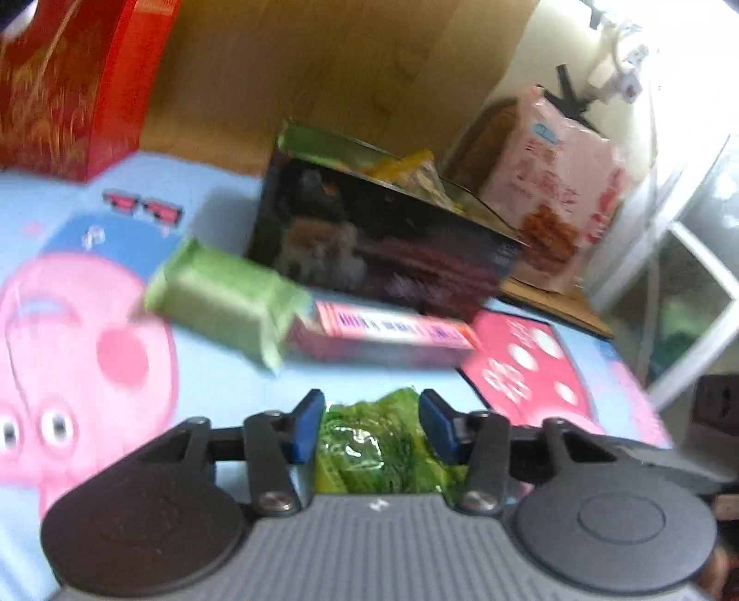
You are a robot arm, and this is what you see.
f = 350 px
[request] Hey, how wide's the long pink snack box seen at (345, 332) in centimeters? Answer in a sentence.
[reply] I'd put it at 3cm.
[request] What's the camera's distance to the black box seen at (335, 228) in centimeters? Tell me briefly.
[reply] Roughly 20cm from the viewpoint.
